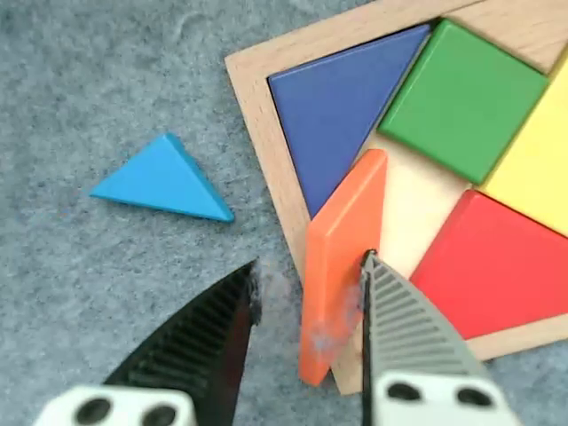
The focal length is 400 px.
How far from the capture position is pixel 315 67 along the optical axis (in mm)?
118

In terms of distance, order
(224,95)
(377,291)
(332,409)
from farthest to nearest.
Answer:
1. (332,409)
2. (224,95)
3. (377,291)

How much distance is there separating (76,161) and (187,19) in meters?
0.06

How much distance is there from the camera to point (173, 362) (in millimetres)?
87

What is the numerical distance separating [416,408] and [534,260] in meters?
0.08

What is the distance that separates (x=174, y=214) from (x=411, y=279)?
8.4 centimetres

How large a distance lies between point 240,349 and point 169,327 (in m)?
0.02

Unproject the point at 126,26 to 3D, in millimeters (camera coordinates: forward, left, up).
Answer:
(126, 49, 59)

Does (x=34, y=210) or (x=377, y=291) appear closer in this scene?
(x=377, y=291)

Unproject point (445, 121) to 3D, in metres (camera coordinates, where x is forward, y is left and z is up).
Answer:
(0.118, -0.047, 0.027)

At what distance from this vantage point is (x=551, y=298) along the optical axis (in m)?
0.13

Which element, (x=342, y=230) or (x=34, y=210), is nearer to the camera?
(x=342, y=230)

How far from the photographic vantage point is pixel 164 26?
126 mm

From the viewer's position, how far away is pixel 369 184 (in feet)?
0.39

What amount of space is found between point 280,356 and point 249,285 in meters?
0.05

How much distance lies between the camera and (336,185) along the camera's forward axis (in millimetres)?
126

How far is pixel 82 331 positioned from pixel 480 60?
163mm

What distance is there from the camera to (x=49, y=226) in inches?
5.62

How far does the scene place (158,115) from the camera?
132mm

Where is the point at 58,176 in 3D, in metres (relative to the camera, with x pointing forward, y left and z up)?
(0.138, 0.077, 0.013)

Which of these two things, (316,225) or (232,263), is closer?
(316,225)

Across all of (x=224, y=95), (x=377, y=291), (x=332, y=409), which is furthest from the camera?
(x=332, y=409)

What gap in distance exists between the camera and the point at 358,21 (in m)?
0.11
